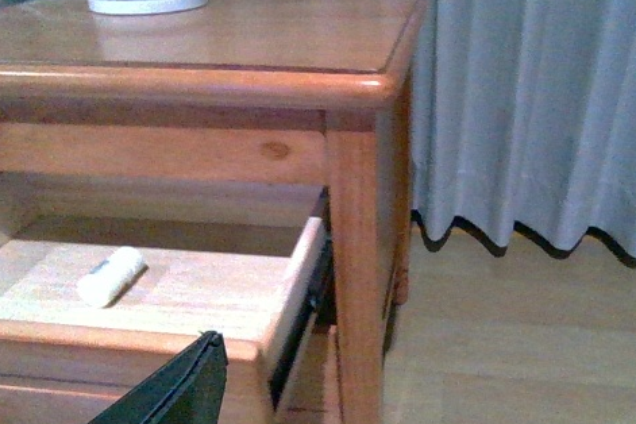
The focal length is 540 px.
gripper has to go left to reach the bottle at (110, 274)?
Yes.
Could you estimate how far the bottle at (110, 274) is from the camera?
441 millimeters.
